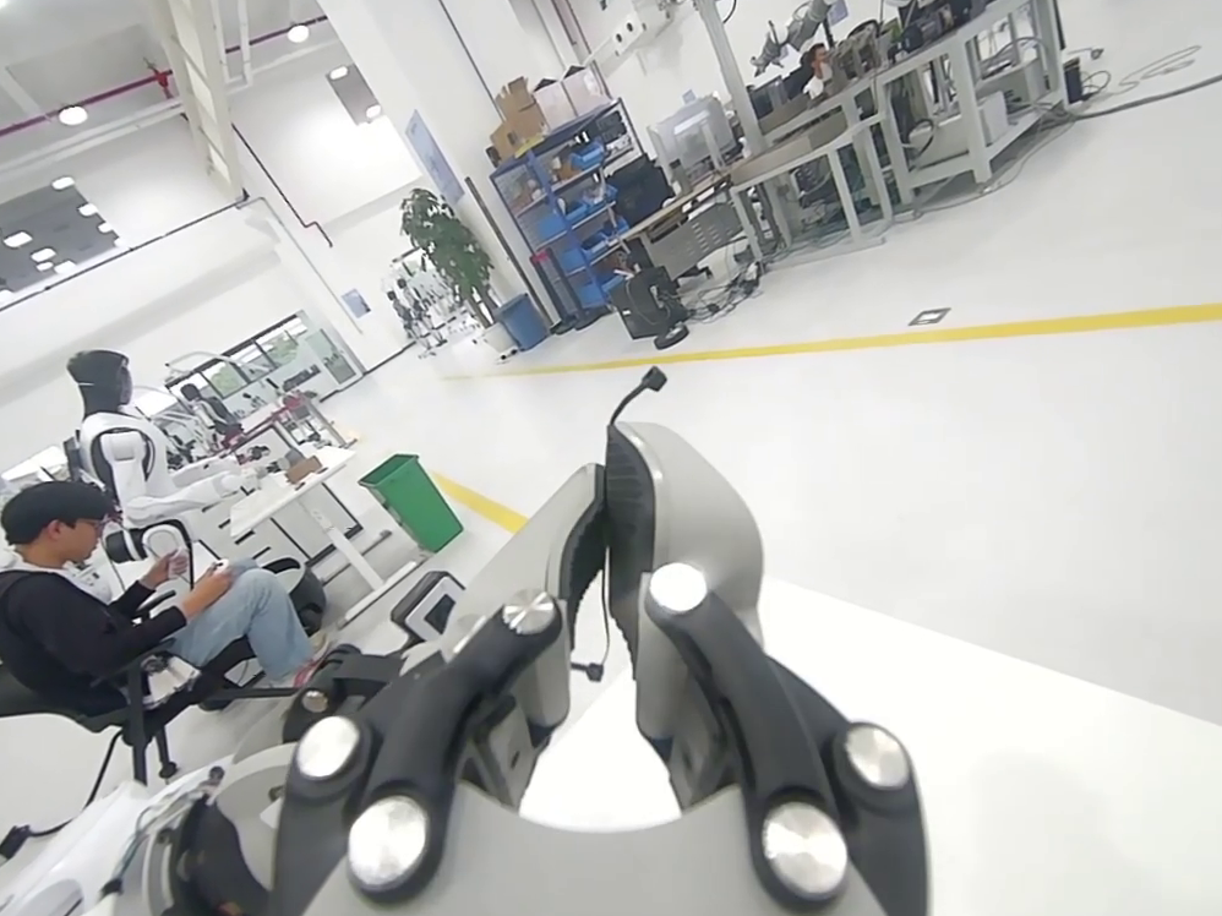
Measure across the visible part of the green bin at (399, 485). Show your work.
True size: about 49.1 cm
Opposite edges: (383, 463), (452, 539)
Size in pixels = sqrt((452 - 383)^2 + (539 - 463)^2) = 103 px
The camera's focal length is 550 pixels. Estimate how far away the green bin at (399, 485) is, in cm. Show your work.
Depth = focal length * true size / size in pixels = 550 * 49.1 / 103 = 262.2 cm
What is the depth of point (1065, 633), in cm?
100.2
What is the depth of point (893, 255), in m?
2.889
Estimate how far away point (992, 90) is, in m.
3.099
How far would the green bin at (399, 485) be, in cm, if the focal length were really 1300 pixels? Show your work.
Depth = focal length * true size / size in pixels = 1300 * 49.1 / 103 = 619.7 cm
